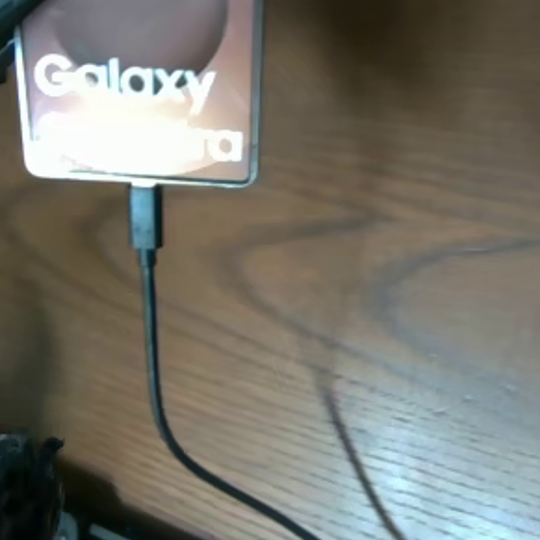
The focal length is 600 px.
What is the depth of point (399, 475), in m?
0.306
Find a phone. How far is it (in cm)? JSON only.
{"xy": [140, 39], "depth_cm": 18.6}
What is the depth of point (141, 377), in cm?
37.5
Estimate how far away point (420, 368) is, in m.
0.307
